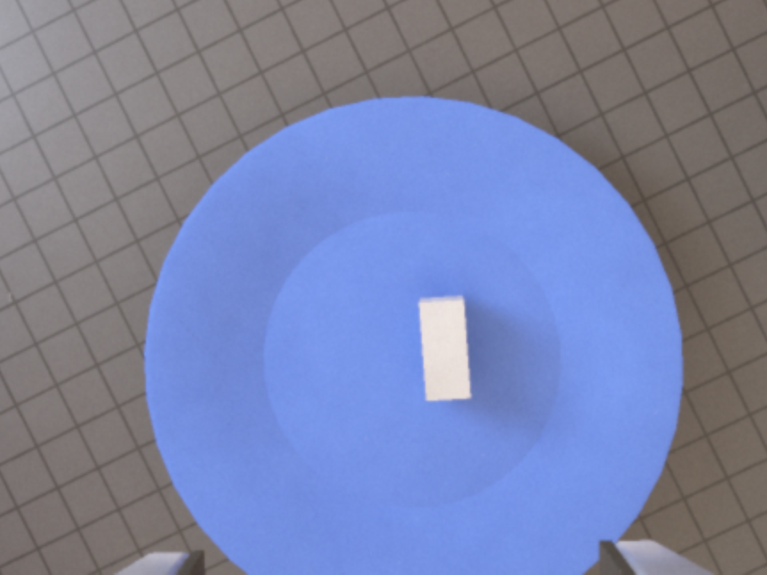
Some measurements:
The hand is nearer to either the surface at (93,88) or the plate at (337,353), and that one is the plate.
The hand is nearer to either the surface at (689,445) or the block, and that one is the block.
Measured from the camera, the surface at (440,413) is 17in away.
